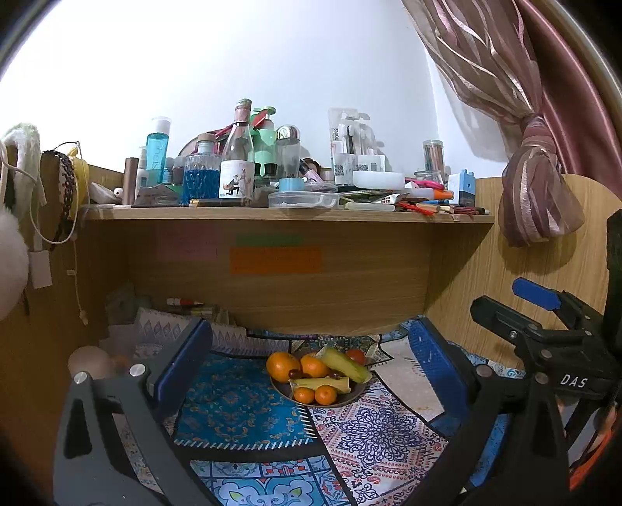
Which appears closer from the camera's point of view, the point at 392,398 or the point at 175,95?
the point at 392,398

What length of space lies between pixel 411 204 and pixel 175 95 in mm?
578

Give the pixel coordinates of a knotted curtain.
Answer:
(537,183)

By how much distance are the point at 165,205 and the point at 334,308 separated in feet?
1.424

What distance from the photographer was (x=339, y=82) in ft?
1.642

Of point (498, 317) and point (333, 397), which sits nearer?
point (498, 317)

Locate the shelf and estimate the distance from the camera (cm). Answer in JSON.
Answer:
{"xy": [288, 213], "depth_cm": 29.8}

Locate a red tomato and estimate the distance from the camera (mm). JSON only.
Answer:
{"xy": [356, 356], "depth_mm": 447}

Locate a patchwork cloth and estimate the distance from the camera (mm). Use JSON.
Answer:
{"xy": [369, 432], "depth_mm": 287}

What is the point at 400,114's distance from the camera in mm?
547

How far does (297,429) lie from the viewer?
30.5 centimetres

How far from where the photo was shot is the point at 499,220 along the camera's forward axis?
0.314 m

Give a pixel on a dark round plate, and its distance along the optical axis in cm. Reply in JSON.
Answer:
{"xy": [352, 397], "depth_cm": 35.9}

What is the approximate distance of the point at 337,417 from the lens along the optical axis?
13.08 inches

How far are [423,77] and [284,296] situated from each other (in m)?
0.765

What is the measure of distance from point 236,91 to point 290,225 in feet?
1.153

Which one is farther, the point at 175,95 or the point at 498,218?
the point at 175,95

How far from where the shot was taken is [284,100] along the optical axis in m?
0.483

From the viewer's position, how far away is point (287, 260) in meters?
0.526

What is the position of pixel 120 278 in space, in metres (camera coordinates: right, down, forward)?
(-0.411, 0.057, 0.394)

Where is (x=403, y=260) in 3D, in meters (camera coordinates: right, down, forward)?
(0.241, 0.023, 0.590)

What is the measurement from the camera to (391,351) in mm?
551
